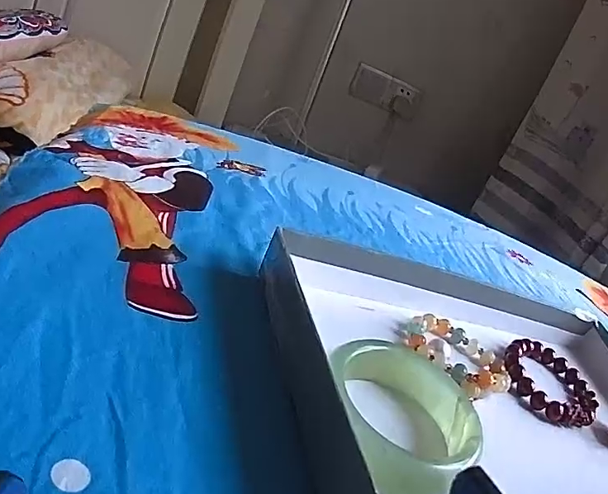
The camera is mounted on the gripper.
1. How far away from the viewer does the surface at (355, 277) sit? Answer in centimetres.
The depth of the surface at (355, 277) is 29.4 cm.
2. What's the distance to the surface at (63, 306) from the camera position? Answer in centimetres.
The distance from the camera to the surface at (63, 306) is 19.7 cm.
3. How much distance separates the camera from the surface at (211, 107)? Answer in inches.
Relative to the camera, the surface at (211, 107) sits at a depth of 45.5 in.
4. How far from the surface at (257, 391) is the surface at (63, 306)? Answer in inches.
distance from the surface at (63, 306) to the surface at (257, 391) is roughly 3.5 in
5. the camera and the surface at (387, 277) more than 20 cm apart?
Yes.
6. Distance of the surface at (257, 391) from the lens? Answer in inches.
The depth of the surface at (257, 391) is 7.9 in.
